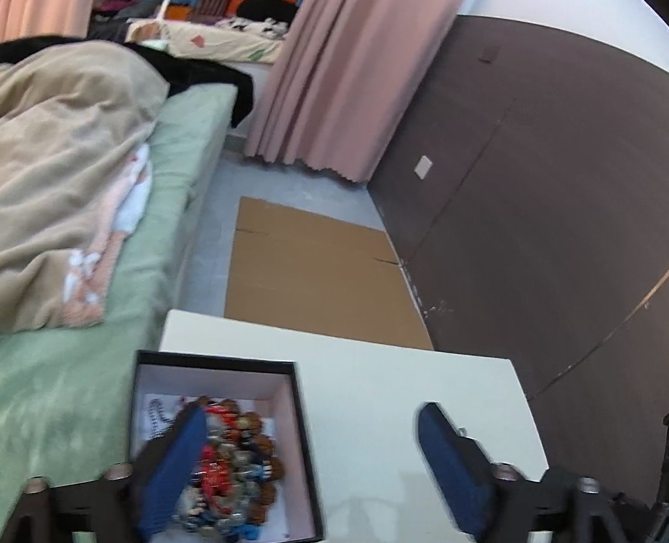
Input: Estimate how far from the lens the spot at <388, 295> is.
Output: 116.3 cm from the camera.
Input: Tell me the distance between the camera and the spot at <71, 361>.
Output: It's 18.2 cm away.
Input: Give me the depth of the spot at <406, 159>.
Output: The camera is 146.1 cm from the spot at <406, 159>.
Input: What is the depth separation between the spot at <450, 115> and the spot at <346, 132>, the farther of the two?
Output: Depth difference is 33.6 cm.
